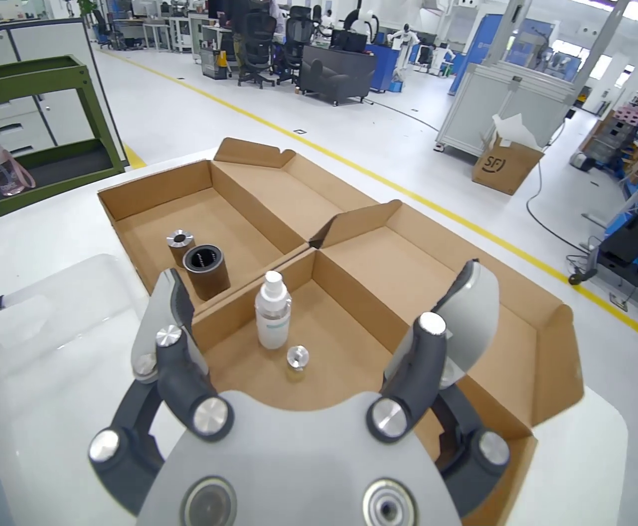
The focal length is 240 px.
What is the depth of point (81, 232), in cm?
41.8
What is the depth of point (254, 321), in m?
0.336
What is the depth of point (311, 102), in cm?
317.4
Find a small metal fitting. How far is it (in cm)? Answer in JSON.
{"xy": [298, 356], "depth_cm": 26.2}
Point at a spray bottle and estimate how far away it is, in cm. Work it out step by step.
Location: (272, 318)
Edges: (255, 310), (290, 310)
Apparent size = 290 - 255 = 35 px
Physical size ≈ 3.7 cm
Depth = focal length * physical size / apparent size = 240 * 3.7 / 35 = 25.4 cm
